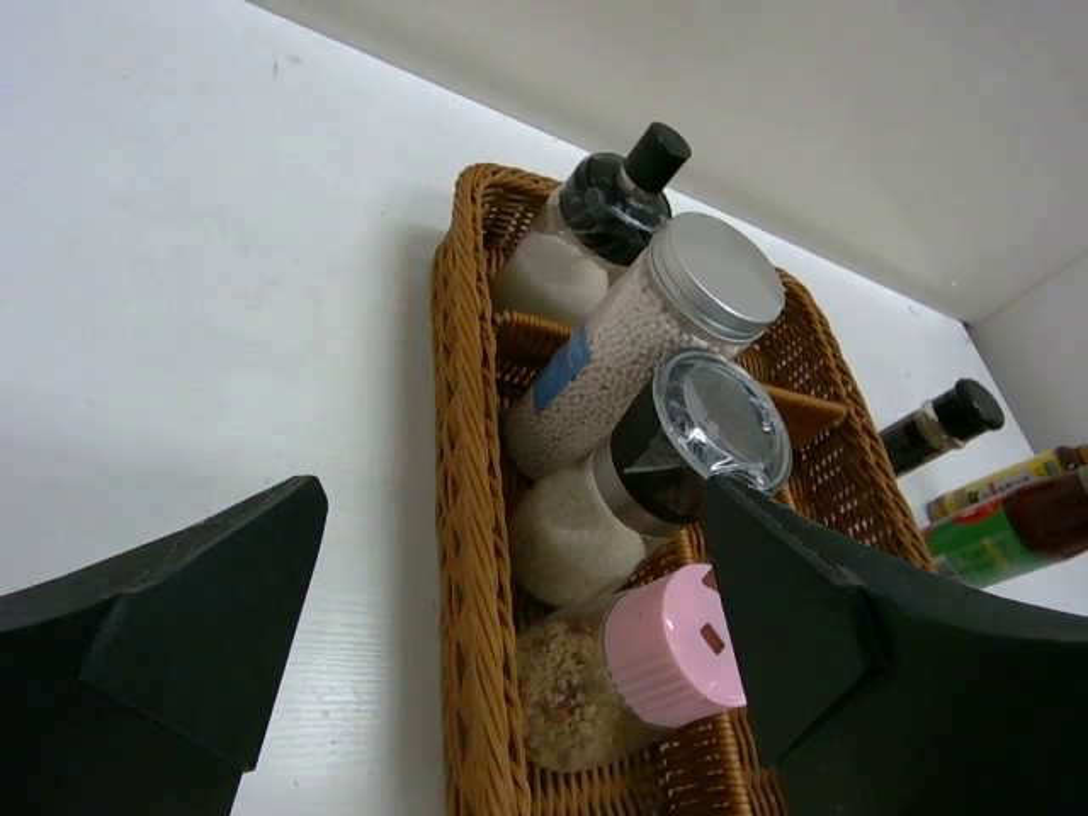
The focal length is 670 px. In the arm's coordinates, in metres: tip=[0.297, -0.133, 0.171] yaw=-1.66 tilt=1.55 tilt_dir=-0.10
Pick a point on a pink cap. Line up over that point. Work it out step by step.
Pink cap: at (679, 643)
Going straight down, the gripper lands at: (325, 680)
Offset right in the image ≈ 0.081 m
Offset up in the image ≈ -0.008 m, after correcting for the viewing angle (in raw pixels, the point is above the landing spot)
Image right, in the arm's axes = (cos(yaw), sin(yaw)) = (cos(-1.66), sin(-1.66)) = (-0.089, -0.996)
Image up, in the arm's axes = (-sin(yaw), cos(yaw)) = (0.996, -0.089)
Move = offset right · image right + offset up · image up = 0.081 · (-0.089, -0.996) + (-0.008) · (0.996, -0.089) = (-0.015, -0.080) m
Goal = tip + move = (0.297, -0.133) + (-0.015, -0.080) = (0.282, -0.213) m
Length of the move = √((-0.015)² + (-0.080)²) = 0.081 m
Lined up before the move (within 0.02 m)? 0.081 ≥ 0.02, so no
